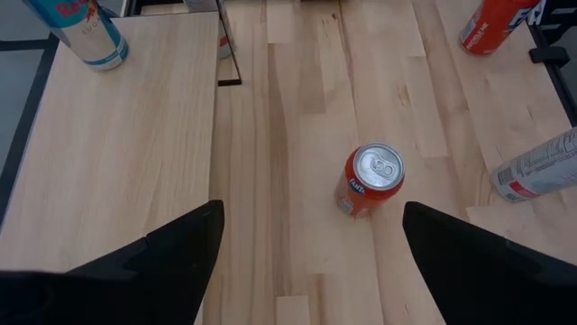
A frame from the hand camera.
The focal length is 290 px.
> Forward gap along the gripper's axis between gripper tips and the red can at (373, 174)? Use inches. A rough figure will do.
I'd say 8 in.
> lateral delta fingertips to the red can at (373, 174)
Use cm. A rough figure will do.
8 cm to the right, more or less.
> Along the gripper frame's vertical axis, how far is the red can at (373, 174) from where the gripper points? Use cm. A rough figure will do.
The gripper should go 6 cm down.
